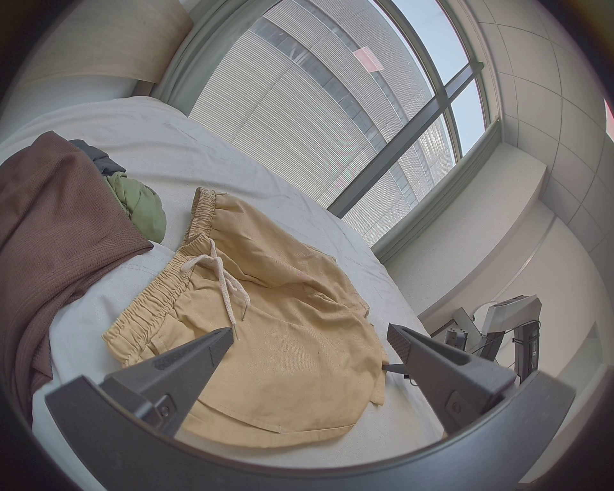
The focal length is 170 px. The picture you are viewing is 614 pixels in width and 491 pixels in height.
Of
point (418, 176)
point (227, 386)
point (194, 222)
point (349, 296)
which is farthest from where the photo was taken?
point (418, 176)

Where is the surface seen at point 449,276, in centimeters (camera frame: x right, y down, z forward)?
(158.9, 34.1, 147.8)

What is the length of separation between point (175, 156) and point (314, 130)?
1.012 m

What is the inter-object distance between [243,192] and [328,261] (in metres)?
0.317

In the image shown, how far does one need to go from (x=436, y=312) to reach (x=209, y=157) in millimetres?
2913

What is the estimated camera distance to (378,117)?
3.546ft

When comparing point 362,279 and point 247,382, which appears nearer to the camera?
point 247,382

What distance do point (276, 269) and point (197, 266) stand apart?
11.6 centimetres

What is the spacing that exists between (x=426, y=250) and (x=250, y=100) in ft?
7.412

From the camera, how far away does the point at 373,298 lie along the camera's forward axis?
23.51 inches

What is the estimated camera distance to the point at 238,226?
0.781 feet

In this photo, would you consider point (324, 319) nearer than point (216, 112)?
Yes

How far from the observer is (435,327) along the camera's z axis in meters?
1.822

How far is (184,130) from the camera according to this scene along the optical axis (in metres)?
0.483

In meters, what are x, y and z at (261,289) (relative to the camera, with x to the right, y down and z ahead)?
(-0.072, 0.069, 0.255)

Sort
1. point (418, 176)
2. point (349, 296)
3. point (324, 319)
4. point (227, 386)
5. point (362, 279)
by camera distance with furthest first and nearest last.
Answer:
point (418, 176) → point (362, 279) → point (349, 296) → point (324, 319) → point (227, 386)

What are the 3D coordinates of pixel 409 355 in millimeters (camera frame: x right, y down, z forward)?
(52, 55, 66)

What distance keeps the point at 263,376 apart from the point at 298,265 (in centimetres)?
20.1

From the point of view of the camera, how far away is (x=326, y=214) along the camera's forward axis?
113.6cm

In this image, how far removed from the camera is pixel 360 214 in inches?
62.72

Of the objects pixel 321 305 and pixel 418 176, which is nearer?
pixel 321 305

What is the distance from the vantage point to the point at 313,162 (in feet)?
3.946

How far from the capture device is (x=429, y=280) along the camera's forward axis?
1.627m
